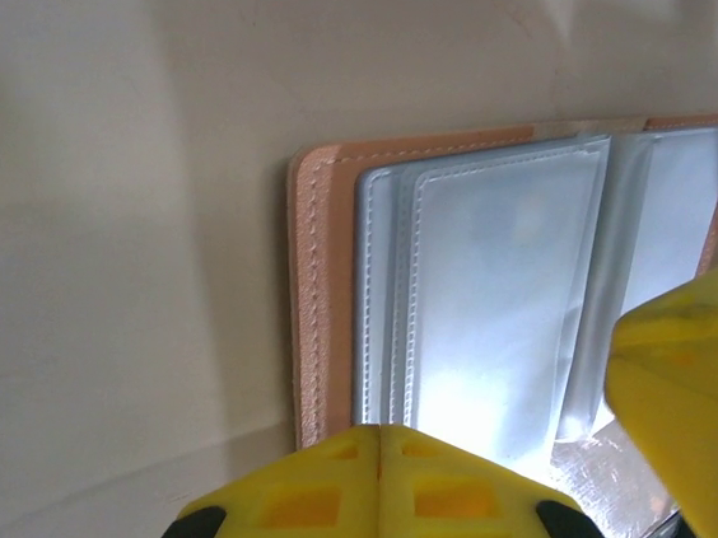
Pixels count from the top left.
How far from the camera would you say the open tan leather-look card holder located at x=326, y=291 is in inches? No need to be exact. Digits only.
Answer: 4
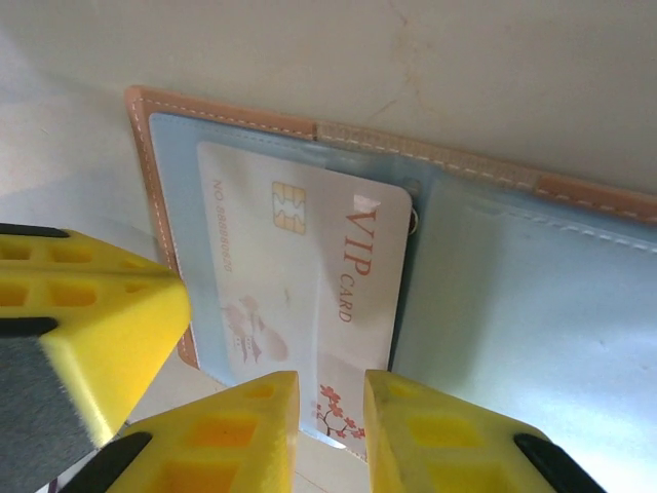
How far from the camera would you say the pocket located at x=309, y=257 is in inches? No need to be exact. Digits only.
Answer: 4
